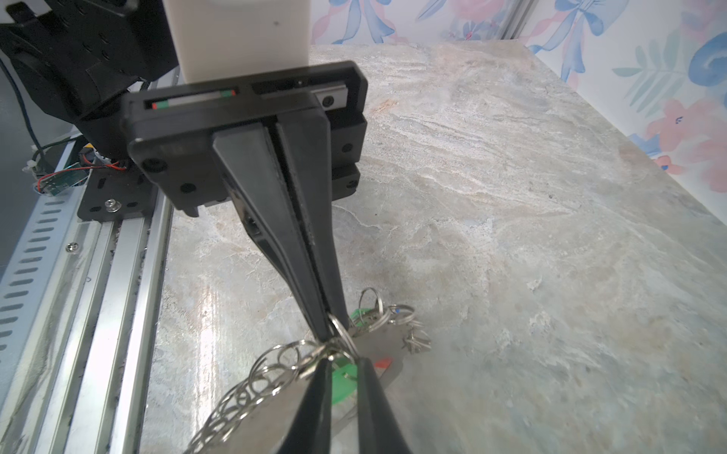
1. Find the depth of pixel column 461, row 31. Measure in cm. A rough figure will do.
62
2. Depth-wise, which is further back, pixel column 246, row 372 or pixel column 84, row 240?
pixel column 84, row 240
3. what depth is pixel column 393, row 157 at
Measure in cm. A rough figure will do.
36
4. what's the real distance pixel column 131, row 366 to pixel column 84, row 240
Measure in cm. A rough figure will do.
14
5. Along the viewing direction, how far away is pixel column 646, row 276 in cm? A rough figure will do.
29
